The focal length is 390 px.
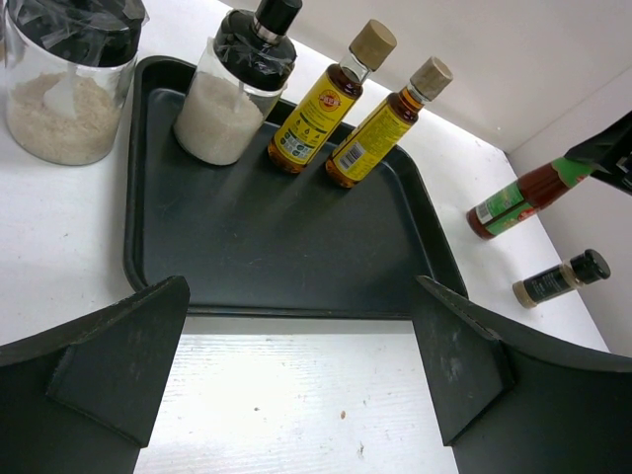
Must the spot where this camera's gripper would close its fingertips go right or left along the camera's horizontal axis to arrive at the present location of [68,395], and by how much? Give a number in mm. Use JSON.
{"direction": "left", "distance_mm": 44}

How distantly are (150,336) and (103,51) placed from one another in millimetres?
165

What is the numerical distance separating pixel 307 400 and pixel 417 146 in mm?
443

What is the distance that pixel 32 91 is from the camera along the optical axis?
215 mm

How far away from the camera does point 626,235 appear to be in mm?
668

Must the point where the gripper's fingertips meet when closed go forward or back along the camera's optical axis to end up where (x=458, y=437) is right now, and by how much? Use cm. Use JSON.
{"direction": "back", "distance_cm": 4.8}

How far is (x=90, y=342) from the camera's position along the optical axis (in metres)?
0.085

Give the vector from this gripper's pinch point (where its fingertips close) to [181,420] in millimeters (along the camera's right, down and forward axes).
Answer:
(-70, 87, 73)

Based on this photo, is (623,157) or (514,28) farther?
(514,28)

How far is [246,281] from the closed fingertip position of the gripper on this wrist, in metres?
0.151

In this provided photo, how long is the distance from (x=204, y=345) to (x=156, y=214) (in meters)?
0.101

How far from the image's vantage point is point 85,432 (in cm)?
8.4

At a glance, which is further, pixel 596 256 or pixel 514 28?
pixel 514 28

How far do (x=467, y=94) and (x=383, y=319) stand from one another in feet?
1.836

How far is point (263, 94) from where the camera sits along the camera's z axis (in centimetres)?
28.0

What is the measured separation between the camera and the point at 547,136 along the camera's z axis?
0.811 m

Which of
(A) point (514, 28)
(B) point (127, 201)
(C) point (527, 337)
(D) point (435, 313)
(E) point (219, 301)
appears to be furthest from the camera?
(A) point (514, 28)

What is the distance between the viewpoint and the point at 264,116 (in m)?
0.308

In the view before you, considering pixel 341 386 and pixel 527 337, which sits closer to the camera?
pixel 527 337

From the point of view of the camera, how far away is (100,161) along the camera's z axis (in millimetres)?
277

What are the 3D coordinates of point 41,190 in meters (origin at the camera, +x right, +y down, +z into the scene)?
(-0.171, -0.034, 0.243)

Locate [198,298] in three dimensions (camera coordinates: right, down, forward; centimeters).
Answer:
(-7.6, 3.9, 26.5)

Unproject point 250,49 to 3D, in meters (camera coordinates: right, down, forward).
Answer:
(-0.039, -0.129, 0.255)

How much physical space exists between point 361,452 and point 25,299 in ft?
0.782

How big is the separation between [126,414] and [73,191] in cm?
20.4

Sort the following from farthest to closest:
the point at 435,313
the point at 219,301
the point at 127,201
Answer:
the point at 219,301, the point at 127,201, the point at 435,313

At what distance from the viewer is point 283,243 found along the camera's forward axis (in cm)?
33.5
